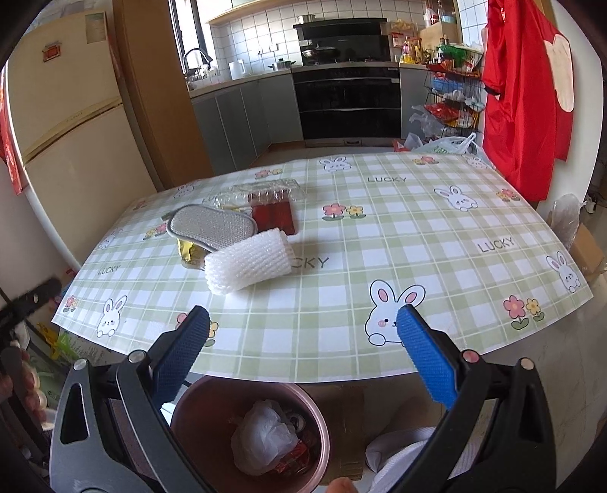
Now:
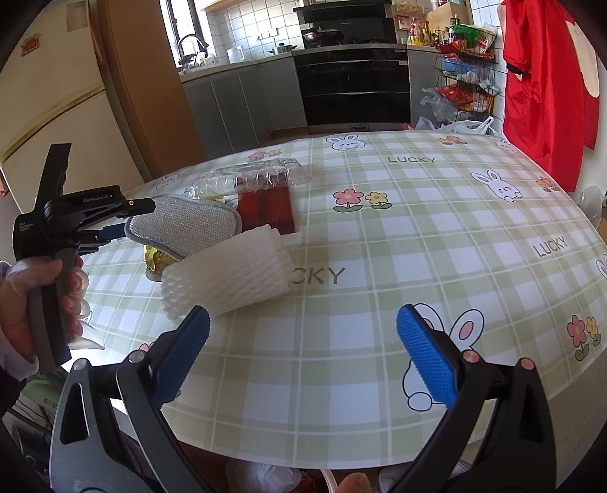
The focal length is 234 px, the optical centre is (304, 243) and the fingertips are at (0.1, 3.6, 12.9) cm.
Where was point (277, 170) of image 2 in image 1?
[281, 188]
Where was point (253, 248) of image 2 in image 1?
[268, 243]
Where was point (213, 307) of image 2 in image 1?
[241, 281]
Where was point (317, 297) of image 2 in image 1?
[310, 276]
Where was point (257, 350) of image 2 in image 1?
[270, 309]
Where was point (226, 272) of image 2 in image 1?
[250, 258]
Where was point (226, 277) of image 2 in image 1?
[250, 261]
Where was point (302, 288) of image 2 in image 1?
[300, 270]
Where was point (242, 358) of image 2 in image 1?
[260, 314]
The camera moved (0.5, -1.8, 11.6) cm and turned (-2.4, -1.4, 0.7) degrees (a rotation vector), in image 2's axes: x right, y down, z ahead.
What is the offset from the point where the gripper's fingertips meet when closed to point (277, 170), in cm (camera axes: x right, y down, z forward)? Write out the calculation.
In image 1: (281, 188)
Lens distortion: small
With the camera's turn undone = (281, 188) rotated by (2.4, 1.4, -0.7) degrees = (286, 178)
Parallax in x = 286 - 277 = 9 px, too small to triangulate
Depth ~ 34.1 cm
Right of the camera ~ -4.0 cm
Down from the camera ~ -11.1 cm
From the fingertips = (right, down, depth) - fingertips = (-4.0, -11.1, 34.1) - (0.1, 3.6, 12.9) = (-4.1, -14.7, 21.2) cm
Would the fingertips close on that exact spot? no
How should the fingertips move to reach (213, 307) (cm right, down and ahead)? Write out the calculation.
In image 1: (241, 281)
Lens distortion: too large to triangulate
Depth ~ 18.4 cm
Right of the camera ~ -7.8 cm
Down from the camera ~ 5.5 cm
From the fingertips = (right, down, depth) - fingertips = (-7.8, 5.5, 18.4) - (0.1, 3.6, 12.9) = (-7.9, 1.9, 5.5) cm
Would the fingertips close on that exact spot? no
